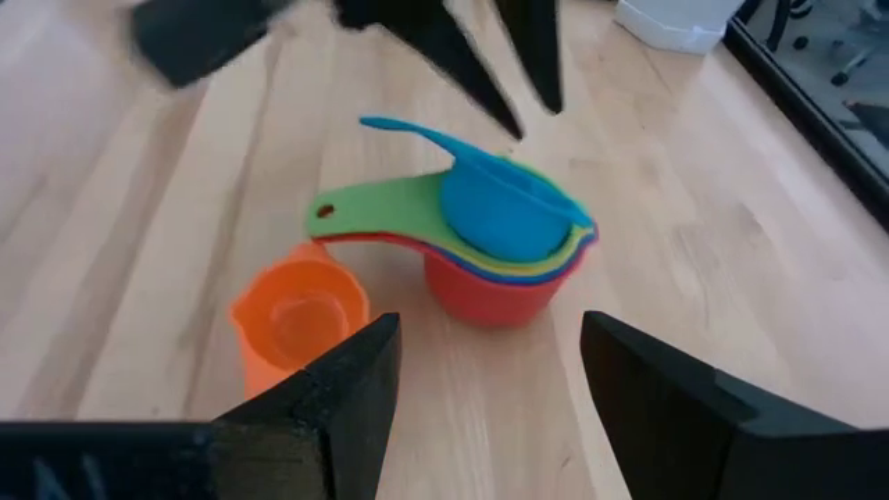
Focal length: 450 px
Q1. If the image were rotated 90 degrees counterclockwise, would the blue cup at pixel <507, 209> be above or below the orange cup at pixel <295, 318>?
1) above
2) below
A1. 1

Q2. Turn the image a quarter turn anticlockwise: which of the blue cup at pixel <507, 209> or the orange cup at pixel <295, 318> is then nearer the right-hand edge?
1) the blue cup
2) the orange cup
A2. 2

Q3. Trimming the picture from its left side, which would disappear sooner: the blue cup at pixel <507, 209> or the orange cup at pixel <295, 318>?
1) the orange cup
2) the blue cup
A3. 1

Q4. If this image loads line by line from the bottom up, which of the blue cup at pixel <507, 209> or the orange cup at pixel <295, 318> appears on screen first?
1) the orange cup
2) the blue cup
A4. 1

